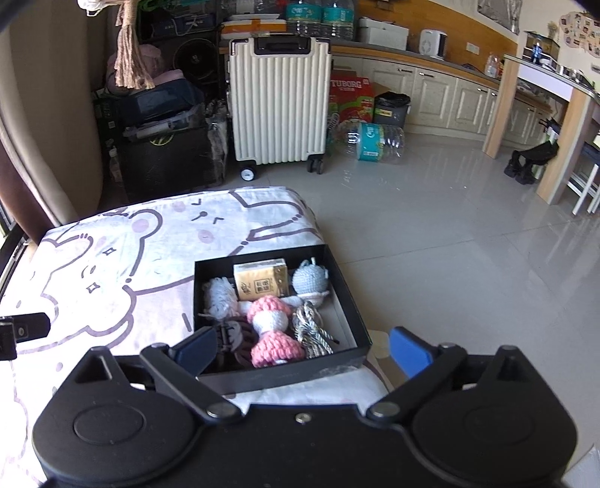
Q: depth of the spot at (412, 216)
[centimetres] Roughly is fine.
A: 91 cm
Q: How far off is the spot at (528, 164) from whoever took this picture? [centimetres] Roughly is fine.
A: 120 cm
Q: Which is nearer in depth, the spot at (407, 143) or the spot at (275, 435)?
A: The spot at (275, 435)
Q: dist the spot at (528, 164) to the spot at (290, 342)? [centimetres] Roughly is fine.
A: 174 cm
Q: Depth-wise, the spot at (413, 145) or the spot at (290, 342): which comes first?
A: The spot at (290, 342)
Q: From this vantage point, how far off is the spot at (100, 294)? [centimetres] Roughly is fine.
A: 40 cm
Q: Measure the straight-line distance from the spot at (407, 143) to the spot at (100, 294). [centimetres] Roughly is fine.
A: 157 cm
